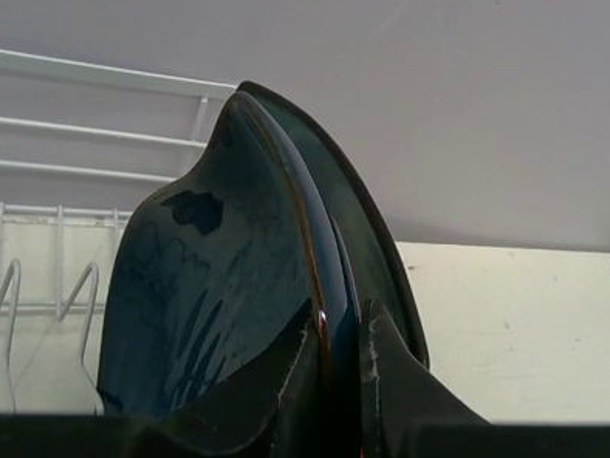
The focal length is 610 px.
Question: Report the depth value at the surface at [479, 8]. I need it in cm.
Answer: Approx. 29.7 centimeters.

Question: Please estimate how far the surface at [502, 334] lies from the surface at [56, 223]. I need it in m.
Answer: Approx. 0.300 meters.

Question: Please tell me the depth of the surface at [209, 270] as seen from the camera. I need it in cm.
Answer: Approx. 18.9 centimeters.

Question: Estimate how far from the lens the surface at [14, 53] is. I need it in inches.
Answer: Approx. 11.6 inches.

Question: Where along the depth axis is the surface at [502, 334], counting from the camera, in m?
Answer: Approx. 0.421 meters.

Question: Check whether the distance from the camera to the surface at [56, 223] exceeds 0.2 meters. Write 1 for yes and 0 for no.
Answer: 1

